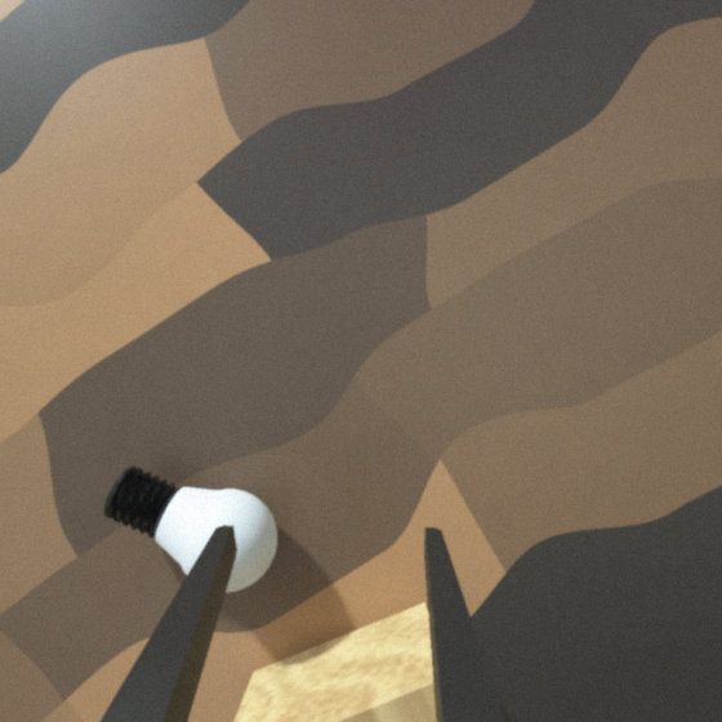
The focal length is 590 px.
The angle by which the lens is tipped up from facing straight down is 3 deg.
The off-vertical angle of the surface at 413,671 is 0 deg.
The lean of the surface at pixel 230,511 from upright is 42 deg.
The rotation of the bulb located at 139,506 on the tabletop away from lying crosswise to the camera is 24 deg.
